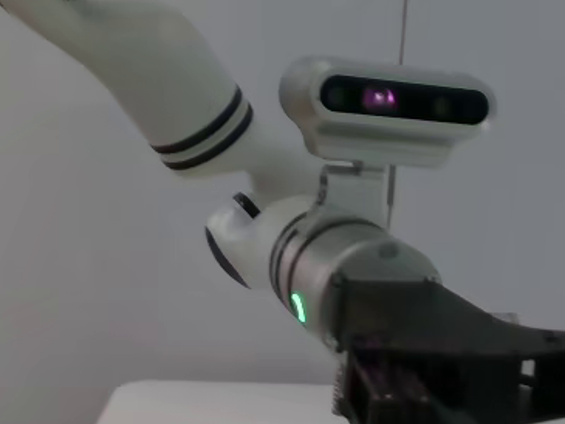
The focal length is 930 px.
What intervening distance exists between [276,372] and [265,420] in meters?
0.09

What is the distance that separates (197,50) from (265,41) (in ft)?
0.97

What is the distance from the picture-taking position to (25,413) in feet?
2.66

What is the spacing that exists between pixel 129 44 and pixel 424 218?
1.352 feet

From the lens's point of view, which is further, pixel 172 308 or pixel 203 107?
pixel 172 308

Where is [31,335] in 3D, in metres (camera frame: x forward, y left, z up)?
(0.801, 0.204, -0.100)

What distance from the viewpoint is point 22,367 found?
80.4 cm

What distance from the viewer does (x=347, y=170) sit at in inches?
17.57

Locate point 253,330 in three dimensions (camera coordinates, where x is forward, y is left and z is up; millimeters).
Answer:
(821, 25, -102)

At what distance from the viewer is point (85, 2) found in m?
0.44

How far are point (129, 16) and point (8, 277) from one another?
1.315 ft

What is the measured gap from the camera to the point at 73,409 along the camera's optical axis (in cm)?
81.6

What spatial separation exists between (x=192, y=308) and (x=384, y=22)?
0.956ft

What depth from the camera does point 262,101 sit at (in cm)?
76.5

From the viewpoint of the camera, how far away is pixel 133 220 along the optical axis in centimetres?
79.4

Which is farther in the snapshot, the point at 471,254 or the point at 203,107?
the point at 471,254

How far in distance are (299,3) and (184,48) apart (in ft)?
1.02

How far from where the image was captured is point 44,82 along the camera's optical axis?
2.504 feet

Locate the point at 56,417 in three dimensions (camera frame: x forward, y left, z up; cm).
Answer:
(81.4, 18.6, -17.0)

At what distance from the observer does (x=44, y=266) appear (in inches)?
31.18
